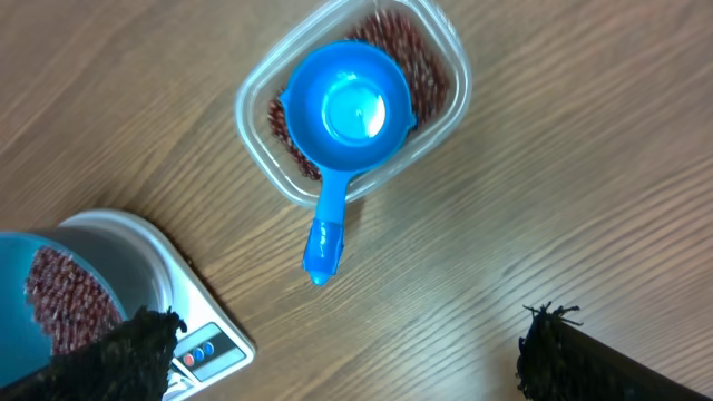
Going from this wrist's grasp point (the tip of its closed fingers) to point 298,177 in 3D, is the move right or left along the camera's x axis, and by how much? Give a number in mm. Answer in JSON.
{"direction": "left", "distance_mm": 42}

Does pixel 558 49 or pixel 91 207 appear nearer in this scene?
pixel 558 49

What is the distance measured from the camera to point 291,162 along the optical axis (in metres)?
0.275

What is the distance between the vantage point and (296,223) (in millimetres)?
349

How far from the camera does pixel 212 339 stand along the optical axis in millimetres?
367

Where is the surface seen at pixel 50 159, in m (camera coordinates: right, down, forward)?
(-0.306, -0.039, 0.361)

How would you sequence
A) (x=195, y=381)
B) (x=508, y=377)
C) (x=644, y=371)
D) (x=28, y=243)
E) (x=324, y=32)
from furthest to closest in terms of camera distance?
(x=195, y=381) → (x=508, y=377) → (x=28, y=243) → (x=324, y=32) → (x=644, y=371)

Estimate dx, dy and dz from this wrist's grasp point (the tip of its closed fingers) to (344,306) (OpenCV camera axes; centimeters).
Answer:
(-0.8, 7.4, 27.0)

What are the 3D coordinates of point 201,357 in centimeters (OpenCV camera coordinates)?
(-15.9, 16.6, 37.6)

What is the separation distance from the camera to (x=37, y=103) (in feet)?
1.145

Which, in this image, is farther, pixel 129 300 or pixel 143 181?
pixel 143 181

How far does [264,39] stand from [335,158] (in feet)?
0.445

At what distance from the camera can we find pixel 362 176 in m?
0.265

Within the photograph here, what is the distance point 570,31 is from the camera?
287mm

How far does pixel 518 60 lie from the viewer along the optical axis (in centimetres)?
29.6

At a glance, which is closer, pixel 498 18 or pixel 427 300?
pixel 498 18

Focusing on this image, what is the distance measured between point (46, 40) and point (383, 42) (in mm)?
318

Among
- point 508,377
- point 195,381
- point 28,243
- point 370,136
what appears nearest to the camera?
point 370,136

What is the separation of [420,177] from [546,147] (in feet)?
0.360

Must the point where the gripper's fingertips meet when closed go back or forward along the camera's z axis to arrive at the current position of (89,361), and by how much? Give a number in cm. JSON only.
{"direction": "back", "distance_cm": 3.0}

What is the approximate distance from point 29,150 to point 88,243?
0.161m

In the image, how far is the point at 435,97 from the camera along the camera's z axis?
0.823ft

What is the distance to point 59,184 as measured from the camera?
14.43 inches

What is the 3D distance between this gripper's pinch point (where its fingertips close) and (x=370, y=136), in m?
0.199

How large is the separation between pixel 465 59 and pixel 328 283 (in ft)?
0.777

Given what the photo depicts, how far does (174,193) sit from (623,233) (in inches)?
16.55

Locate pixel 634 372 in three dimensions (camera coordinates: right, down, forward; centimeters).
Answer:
(5.0, 3.1, 6.3)
